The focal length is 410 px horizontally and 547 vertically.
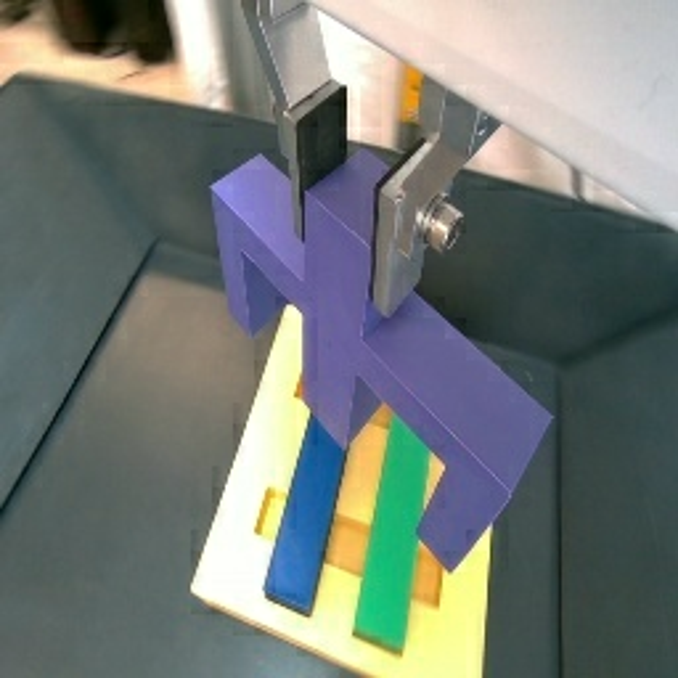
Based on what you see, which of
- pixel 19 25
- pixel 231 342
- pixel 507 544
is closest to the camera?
pixel 507 544

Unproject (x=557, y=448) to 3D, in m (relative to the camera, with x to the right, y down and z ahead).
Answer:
(0.239, 0.088, 0.434)

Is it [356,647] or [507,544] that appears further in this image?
[507,544]

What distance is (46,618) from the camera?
37.1cm

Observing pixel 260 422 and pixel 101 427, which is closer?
pixel 260 422

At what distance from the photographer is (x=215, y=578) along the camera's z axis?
0.333 meters

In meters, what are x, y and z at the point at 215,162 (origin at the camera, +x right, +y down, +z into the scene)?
(-0.134, -0.153, 0.476)

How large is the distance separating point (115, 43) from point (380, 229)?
1.701 meters

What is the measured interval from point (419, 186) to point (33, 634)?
0.451 m

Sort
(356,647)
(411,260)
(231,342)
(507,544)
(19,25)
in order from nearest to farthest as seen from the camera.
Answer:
(411,260)
(356,647)
(507,544)
(231,342)
(19,25)

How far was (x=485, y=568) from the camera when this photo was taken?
0.333m

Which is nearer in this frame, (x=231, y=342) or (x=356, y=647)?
(x=356, y=647)

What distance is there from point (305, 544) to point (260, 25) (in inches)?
10.89

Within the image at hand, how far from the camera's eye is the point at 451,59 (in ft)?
0.217

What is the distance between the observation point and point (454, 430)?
0.433 ft

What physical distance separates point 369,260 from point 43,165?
52.4cm

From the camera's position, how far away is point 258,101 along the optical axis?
52.0 centimetres

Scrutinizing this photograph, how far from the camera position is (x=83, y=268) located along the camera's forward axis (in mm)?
496

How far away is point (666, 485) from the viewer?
34.1 centimetres

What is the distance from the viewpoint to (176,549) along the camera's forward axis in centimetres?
39.5

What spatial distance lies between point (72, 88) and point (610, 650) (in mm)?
683

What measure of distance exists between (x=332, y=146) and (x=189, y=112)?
1.257 ft

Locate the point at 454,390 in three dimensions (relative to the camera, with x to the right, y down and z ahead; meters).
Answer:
(0.042, 0.013, 0.140)
